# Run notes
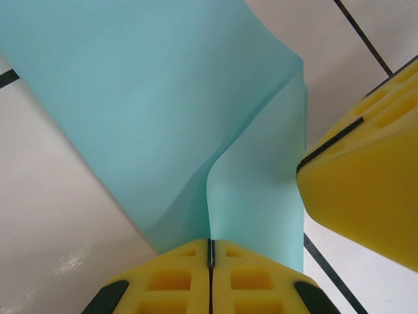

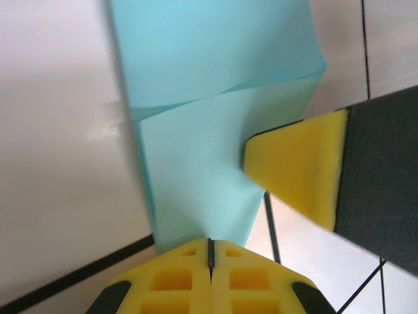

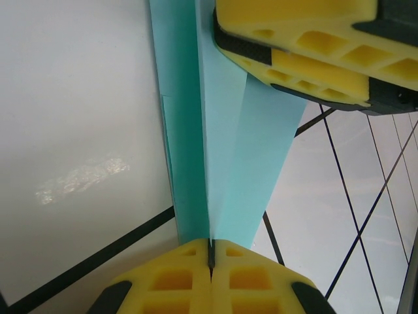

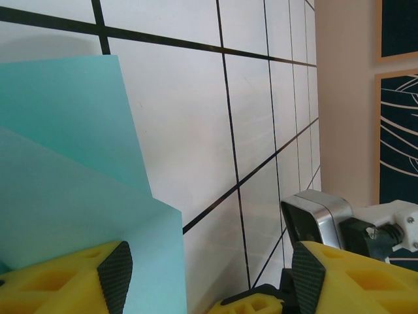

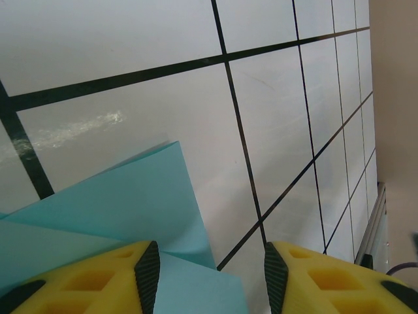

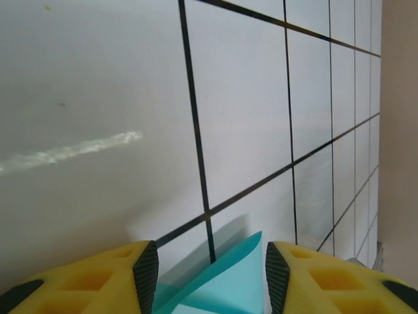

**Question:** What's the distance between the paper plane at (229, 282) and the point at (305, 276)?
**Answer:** ~2.8 inches

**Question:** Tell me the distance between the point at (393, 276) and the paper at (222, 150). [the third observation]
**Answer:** ~10.0 inches

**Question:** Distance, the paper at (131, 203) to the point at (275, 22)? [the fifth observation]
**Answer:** ~6.0 inches

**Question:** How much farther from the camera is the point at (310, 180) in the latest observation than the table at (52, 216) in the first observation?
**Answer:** 5.7 inches

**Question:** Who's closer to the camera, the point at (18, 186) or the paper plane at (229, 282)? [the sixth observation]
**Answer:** the point at (18, 186)

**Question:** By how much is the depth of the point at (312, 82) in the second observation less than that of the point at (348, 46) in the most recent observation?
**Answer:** 6.8 inches

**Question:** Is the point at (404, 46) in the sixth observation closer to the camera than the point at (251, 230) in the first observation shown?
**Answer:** no

